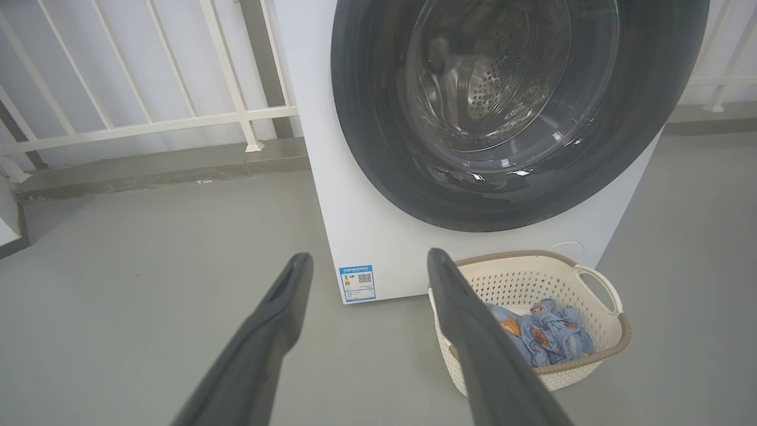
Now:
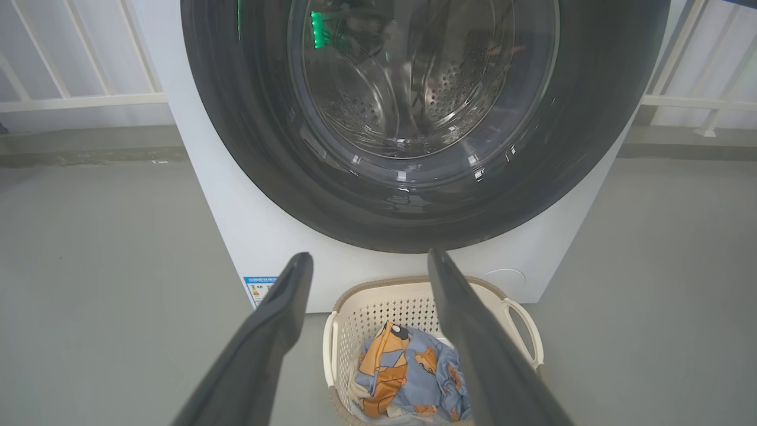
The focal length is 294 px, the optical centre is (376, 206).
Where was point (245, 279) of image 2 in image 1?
[340, 270]
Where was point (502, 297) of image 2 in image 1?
[573, 264]
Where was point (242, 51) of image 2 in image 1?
[372, 71]
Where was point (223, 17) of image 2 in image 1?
[363, 45]
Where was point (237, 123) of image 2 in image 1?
[363, 131]
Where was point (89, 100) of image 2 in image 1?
[133, 129]
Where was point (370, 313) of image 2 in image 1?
hidden
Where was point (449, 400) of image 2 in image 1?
[539, 357]
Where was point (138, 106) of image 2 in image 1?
[176, 131]
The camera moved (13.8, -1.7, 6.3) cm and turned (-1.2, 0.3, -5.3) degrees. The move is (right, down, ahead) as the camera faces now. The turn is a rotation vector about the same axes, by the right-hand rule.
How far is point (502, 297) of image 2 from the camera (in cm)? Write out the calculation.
In image 1: (573, 264)
Lens distortion: small
Without the rotation = (573, 264) rotated by (1.2, -0.3, 5.3) degrees = (564, 275)
Shift in x = 564 − 502 = 62 px
Pixels from centre = 564 − 376 = 188 px
Depth = (focal length × move right − pixels from centre × move ahead) ÷ shift = (294 × 13.8 − 188 × 6.3) ÷ 62 = (4057.2 − 1184.4) ÷ 62 = 2872.8 ÷ 62 = 46.3 cm
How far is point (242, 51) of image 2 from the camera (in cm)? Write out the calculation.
In image 1: (372, 71)
Lens distortion: small
Without the rotation = (372, 71) rotated by (1.2, -0.3, 5.3) degrees = (383, 64)
Shift in x = 383 − 242 = 141 px
Pixels from centre = 383 − 376 = 7 px
Depth = (focal length × move right − pixels from centre × move ahead) ÷ shift = (294 × 13.8 − 7 × 6.3) ÷ 141 = (4057.2 − 44.1) ÷ 141 = 4013.1 ÷ 141 = 28.5 cm
